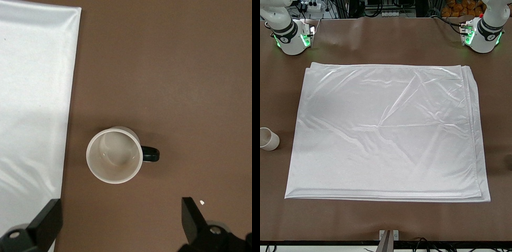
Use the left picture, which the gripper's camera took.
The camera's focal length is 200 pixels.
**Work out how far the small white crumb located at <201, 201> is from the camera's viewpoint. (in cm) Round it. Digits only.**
43

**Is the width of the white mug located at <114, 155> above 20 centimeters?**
No

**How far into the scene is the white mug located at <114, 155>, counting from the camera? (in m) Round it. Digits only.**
0.43

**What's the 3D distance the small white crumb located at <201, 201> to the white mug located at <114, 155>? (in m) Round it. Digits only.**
0.21

